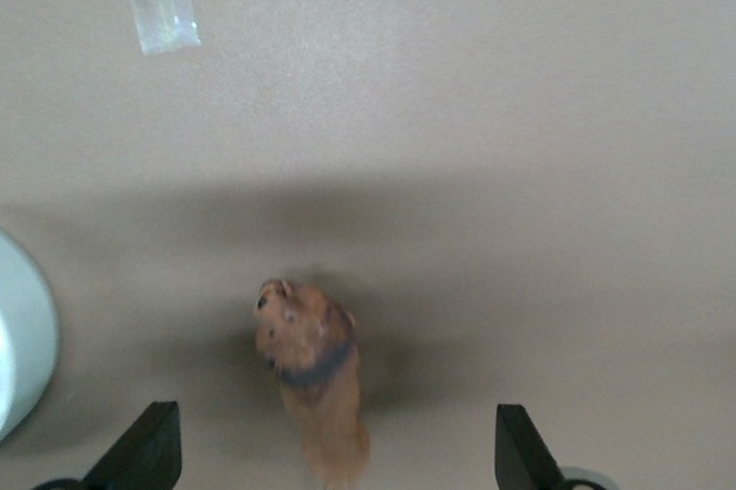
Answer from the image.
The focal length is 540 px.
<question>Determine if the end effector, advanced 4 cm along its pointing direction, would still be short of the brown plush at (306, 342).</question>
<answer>No.</answer>
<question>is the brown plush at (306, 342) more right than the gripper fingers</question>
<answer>No.</answer>
